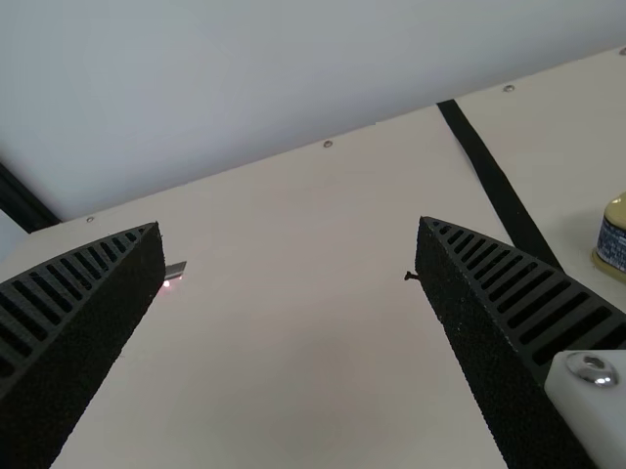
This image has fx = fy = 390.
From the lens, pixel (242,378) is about thirty-four centimetres away.
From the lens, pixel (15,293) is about eight centimetres away.
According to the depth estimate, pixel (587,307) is seven centimetres from the camera.
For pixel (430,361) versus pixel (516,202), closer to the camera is pixel (430,361).
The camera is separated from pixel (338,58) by fifty-seven centimetres.
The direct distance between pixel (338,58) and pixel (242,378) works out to forty-six centimetres.
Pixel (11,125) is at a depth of sixty-four centimetres.
